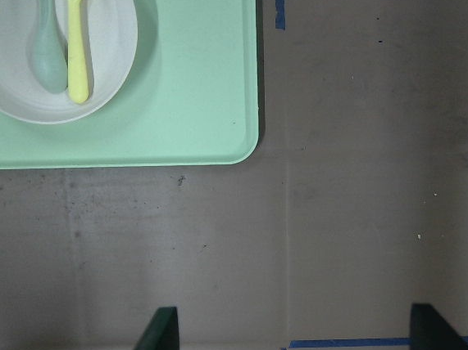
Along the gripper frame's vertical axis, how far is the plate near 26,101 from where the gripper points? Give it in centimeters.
Up by 11.5 cm.
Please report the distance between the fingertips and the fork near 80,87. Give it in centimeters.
Around 35.4 cm.
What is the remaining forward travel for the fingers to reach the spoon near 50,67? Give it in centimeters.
Around 26.0 cm.
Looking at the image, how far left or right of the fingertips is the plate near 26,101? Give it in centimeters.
Left by 27.3 cm.
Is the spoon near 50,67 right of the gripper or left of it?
Left.
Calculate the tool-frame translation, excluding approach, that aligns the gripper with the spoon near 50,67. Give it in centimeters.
Left by 24.3 cm and up by 15.1 cm.
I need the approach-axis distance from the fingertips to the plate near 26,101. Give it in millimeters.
Around 263 mm.
